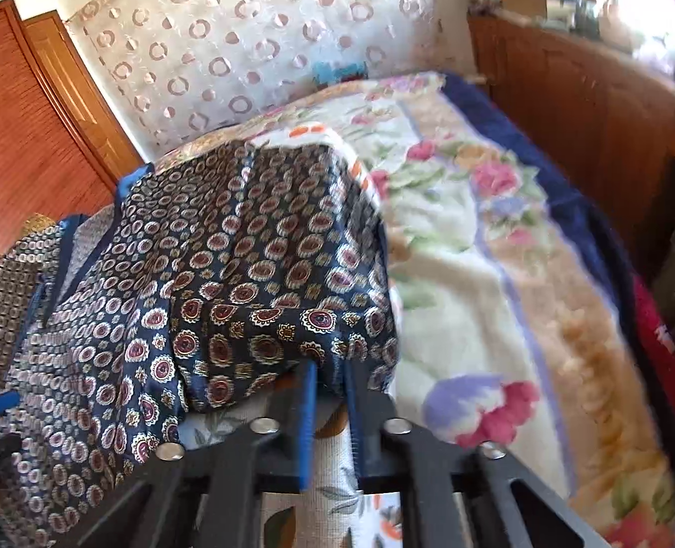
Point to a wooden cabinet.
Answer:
(582, 99)

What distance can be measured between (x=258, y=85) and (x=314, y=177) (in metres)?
1.882

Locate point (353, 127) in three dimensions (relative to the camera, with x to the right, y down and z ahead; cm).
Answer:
(5.2, -46.0, 88.6)

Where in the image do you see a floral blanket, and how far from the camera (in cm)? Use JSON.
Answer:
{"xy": [492, 269], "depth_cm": 44.0}

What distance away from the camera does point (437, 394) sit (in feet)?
1.163

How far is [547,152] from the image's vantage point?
3.678 ft

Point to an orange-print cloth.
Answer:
[332,523]

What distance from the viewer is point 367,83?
1102 millimetres

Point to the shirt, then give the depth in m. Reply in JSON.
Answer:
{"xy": [242, 269], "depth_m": 0.178}

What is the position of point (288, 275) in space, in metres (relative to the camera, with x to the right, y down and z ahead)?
(-0.026, 0.001, 0.165)

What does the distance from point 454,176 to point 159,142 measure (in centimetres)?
214.0

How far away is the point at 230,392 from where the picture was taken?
0.147 metres

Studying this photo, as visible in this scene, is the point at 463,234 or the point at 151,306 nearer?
the point at 151,306

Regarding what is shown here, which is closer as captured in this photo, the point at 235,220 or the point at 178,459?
the point at 178,459

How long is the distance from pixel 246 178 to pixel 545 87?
139.2 centimetres

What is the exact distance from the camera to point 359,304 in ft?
0.499

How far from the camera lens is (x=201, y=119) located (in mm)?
1774

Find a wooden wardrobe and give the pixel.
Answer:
(7,139)

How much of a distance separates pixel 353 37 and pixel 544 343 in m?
1.861

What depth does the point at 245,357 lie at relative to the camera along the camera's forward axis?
0.146 metres

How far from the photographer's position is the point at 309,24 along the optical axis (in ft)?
4.483

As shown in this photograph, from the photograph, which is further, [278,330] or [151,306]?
[151,306]
